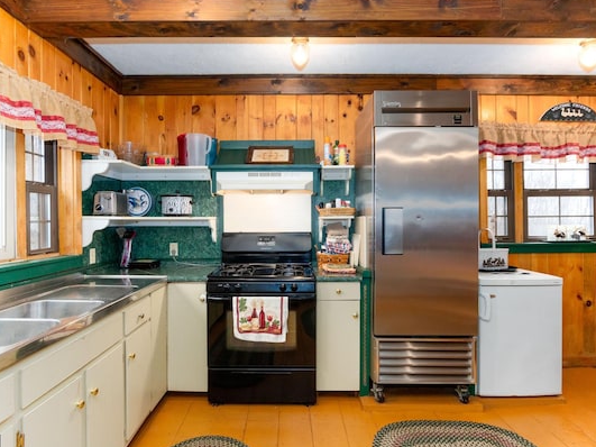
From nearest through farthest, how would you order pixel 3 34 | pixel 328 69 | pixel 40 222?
pixel 3 34 → pixel 40 222 → pixel 328 69

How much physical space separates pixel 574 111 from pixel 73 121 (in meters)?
4.03

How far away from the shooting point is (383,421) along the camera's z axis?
252 cm

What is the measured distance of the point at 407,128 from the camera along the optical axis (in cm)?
267

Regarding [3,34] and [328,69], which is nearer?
[3,34]

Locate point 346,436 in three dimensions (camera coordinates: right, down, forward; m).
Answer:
(0.29, 1.28, 2.34)

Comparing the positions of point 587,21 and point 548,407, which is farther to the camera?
point 548,407

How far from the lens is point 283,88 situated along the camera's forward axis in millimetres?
3358

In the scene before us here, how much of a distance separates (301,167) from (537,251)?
220 centimetres

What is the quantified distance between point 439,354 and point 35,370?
93.3 inches

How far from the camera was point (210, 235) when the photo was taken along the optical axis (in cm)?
337

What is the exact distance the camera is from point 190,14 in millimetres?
2129

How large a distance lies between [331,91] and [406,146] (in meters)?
1.04

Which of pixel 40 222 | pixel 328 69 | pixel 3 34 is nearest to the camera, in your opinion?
pixel 3 34

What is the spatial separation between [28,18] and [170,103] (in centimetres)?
131

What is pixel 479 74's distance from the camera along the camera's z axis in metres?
3.44

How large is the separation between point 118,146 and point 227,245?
4.09 ft

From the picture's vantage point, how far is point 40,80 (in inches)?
89.1

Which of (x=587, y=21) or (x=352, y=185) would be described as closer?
(x=587, y=21)

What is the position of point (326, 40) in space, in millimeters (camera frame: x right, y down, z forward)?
(197, -1296, 2778)

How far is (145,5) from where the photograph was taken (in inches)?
83.7

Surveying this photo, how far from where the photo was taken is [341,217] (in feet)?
10.1

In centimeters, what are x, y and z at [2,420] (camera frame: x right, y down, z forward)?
(-90, 60, 115)
